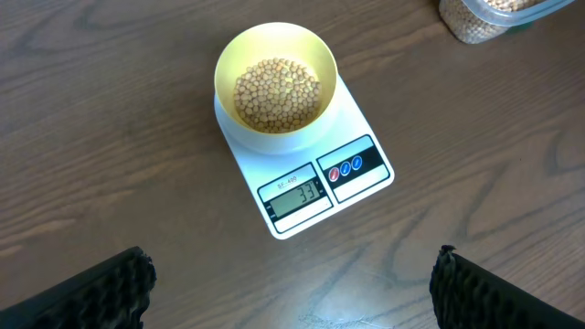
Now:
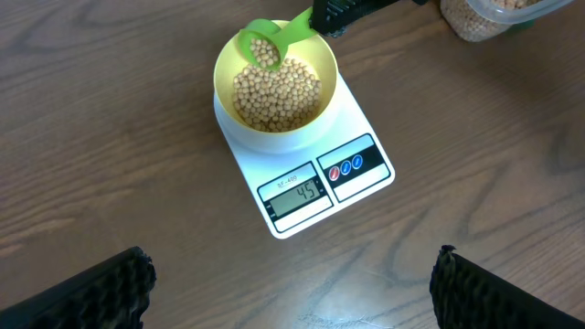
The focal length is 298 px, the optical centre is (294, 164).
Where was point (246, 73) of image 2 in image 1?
[247, 75]
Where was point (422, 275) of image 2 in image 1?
[422, 276]
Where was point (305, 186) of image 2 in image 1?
[305, 187]
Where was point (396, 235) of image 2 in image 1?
[395, 235]
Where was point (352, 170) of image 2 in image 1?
[351, 171]
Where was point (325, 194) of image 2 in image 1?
[325, 195]
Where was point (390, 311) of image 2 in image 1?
[390, 311]
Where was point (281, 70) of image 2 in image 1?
[280, 72]
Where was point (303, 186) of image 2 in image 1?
[302, 187]
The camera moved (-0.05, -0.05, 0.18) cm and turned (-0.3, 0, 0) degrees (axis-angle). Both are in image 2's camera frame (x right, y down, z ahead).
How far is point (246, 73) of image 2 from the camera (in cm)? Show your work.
Match in image 1: (247, 75)
Lens distortion: small
Corrected for the turn = (247, 75) rotated by (0.3, 0, 0) degrees = (247, 73)
Disparity in x = 247 − 246 = 1 px, too small to triangulate
Depth by eye ≈ 31.9 cm
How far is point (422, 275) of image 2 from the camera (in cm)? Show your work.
Match in image 1: (422, 276)
Lens distortion: small
Corrected for the turn = (422, 276) rotated by (0.3, 0, 0) degrees = (422, 274)
Disparity in y = 274 − 275 = -1 px, too small to triangulate
Depth by eye ≈ 31.9 cm
